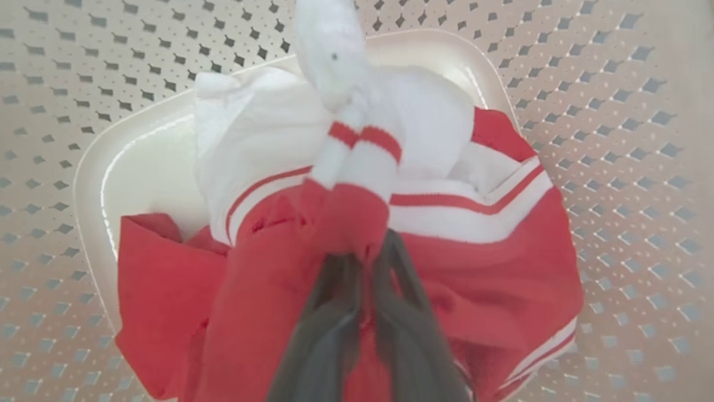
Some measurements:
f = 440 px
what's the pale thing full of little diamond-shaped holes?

a laundry basket

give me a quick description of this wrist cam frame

A gripper is reaching down into a pale perforated basket, over red and white striped clothing with a white piece of fabric bunched up near its tips.

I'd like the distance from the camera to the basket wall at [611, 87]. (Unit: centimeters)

19.1

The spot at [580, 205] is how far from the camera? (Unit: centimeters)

23.3

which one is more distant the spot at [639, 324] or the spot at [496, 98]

spot at [496, 98]

